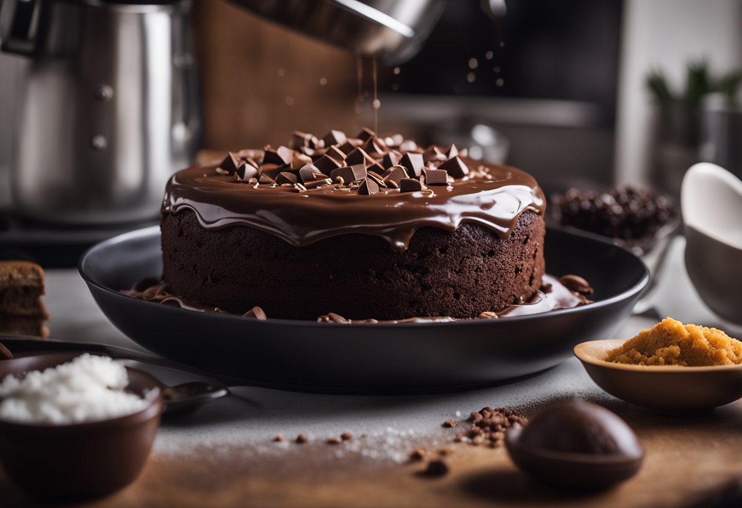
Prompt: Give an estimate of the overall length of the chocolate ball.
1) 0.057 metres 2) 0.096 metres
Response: 1

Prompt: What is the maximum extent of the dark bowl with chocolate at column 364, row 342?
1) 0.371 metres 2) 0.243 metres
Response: 2

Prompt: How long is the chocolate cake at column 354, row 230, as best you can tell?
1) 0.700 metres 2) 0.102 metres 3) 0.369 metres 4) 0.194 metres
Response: 4

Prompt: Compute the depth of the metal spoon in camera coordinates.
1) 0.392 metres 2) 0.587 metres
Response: 2

